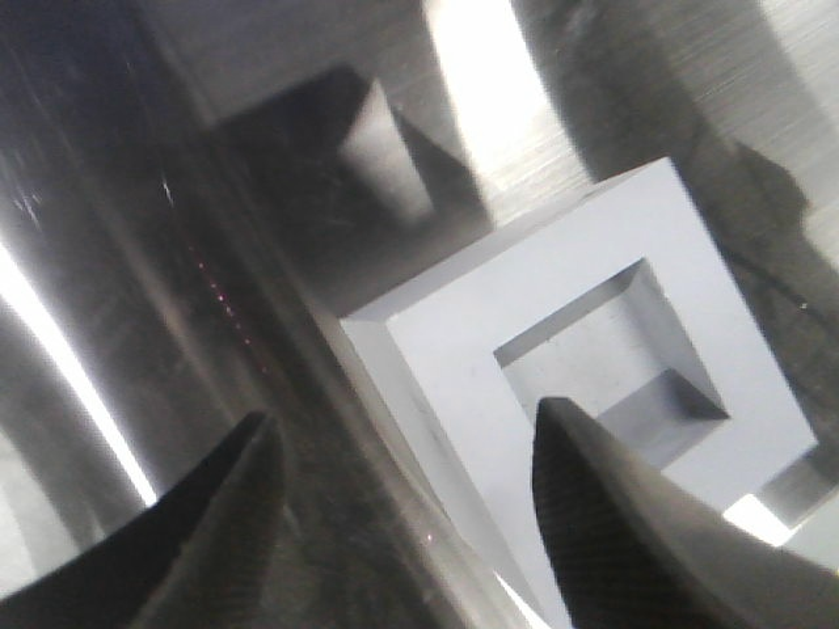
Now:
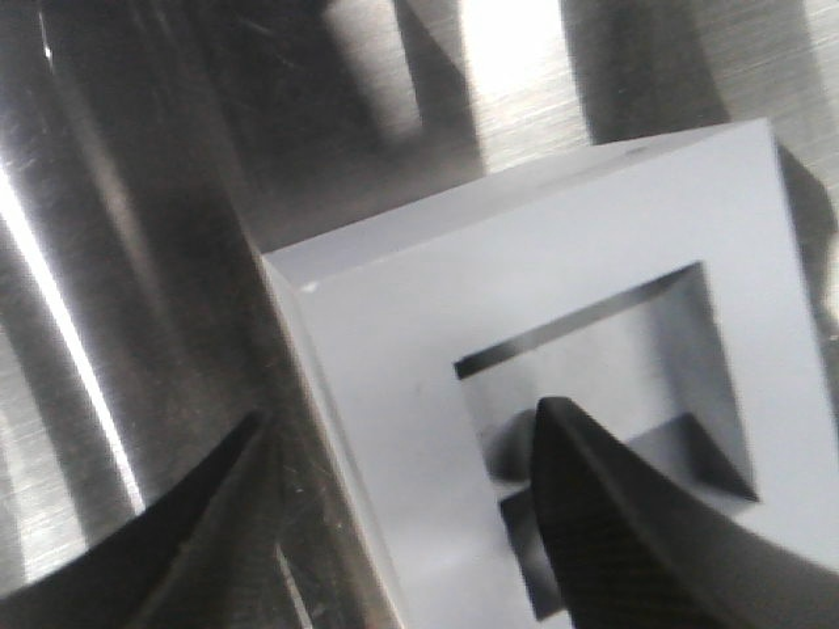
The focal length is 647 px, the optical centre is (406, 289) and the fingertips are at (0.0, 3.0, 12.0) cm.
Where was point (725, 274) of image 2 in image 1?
[662, 263]
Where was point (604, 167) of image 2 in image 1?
[569, 208]
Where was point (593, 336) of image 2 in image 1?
[587, 323]
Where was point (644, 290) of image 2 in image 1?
[614, 285]
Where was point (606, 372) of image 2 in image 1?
[603, 349]
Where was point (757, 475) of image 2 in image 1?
[724, 400]
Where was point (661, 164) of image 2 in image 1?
[604, 200]
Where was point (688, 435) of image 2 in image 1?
[673, 383]
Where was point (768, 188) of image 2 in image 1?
[682, 200]
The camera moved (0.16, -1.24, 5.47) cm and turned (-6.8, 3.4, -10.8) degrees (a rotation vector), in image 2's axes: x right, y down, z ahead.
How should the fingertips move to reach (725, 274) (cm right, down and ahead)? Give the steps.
Match in image 1: (662, 263)
Lens distortion: small
With the camera's turn undone = (662, 263) rotated by (6.8, -3.4, 10.8) degrees = (628, 232)
Shift in x = 628 − 725 = -97 px
Pixels from centre = 628 − 406 = 222 px
Depth = (focal length × move right − pixels from centre × move ahead) / shift = (647 × 0.16 − 222 × 5.47) / (-97) = (103.52 − 1214.34) / (-97) = -1110.82 / (-97) = 11.5 cm
Right of the camera = (x − centre x) × depth / focal length = (725 − 406) × 11.5 / 647 = 5.7 cm
Down from the camera = (y − centre y) × depth / focal length = (274 − 289) × 11.5 / 647 = -0.3 cm
Offset = (right, down, depth) − fingertips = (5.7, -0.3, 11.5) − (0.0, 3.0, 12.0) = (5.7, -3.3, -0.5) cm
Between the fingers? no
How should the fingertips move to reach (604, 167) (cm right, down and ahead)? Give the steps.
Match in image 1: (569, 208)
Lens distortion: small
With the camera's turn undone = (569, 208) rotated by (6.8, -3.4, 10.8) degrees = (551, 160)
Shift in x = 551 − 604 = -53 px
Pixels from centre = 551 − 406 = 145 px
Depth = (focal length × move right − pixels from centre × move ahead) / shift = (647 × 0.16 − 145 × 5.47) / (-53) = (103.52 − 793.15) / (-53) = -689.63 / (-53) = 13.0 cm
Right of the camera = (x − centre x) × depth / focal length = (604 − 406) × 13.0 / 647 = 4.0 cm
Down from the camera = (y − centre y) × depth / focal length = (167 − 289) × 13.0 / 647 = -2.5 cm
Offset = (right, down, depth) − fingertips = (4.0, -2.5, 13.0) − (0.0, 3.0, 12.0) = (4.0, -5.5, 1.0) cm
Between the fingers? no
